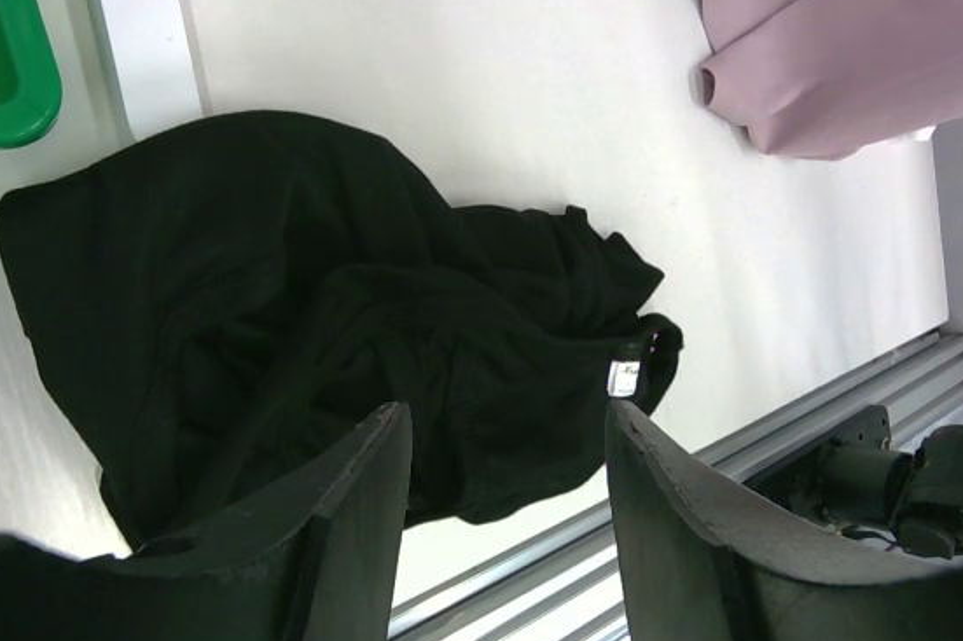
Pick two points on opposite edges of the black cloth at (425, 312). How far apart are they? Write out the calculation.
True span ~ 29.6 cm
Edges: (32, 340), (647, 297)
Apparent span = sqrt((647 - 32)**2 + (340 - 297)**2) = 617 px
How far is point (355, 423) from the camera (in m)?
0.304
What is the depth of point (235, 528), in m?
0.079
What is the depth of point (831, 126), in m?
0.482
